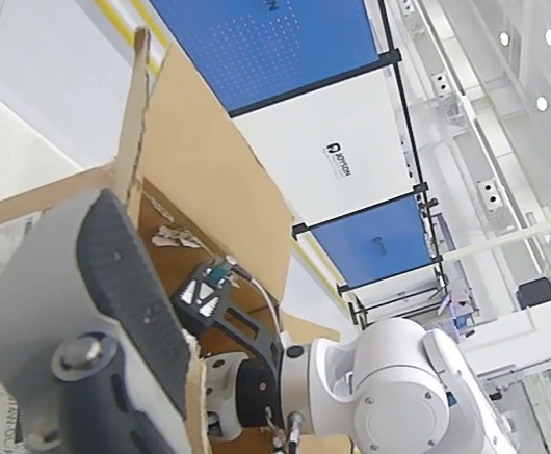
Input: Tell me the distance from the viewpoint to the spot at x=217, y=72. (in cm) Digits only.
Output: 259.1
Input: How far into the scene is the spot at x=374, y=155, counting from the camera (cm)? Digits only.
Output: 321.0
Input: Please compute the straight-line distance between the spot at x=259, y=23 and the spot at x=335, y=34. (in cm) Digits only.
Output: 37.6
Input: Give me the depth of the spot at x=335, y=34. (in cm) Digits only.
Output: 242.2
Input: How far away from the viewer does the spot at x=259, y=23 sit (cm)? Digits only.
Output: 235.9
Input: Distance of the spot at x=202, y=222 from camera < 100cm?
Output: Yes.
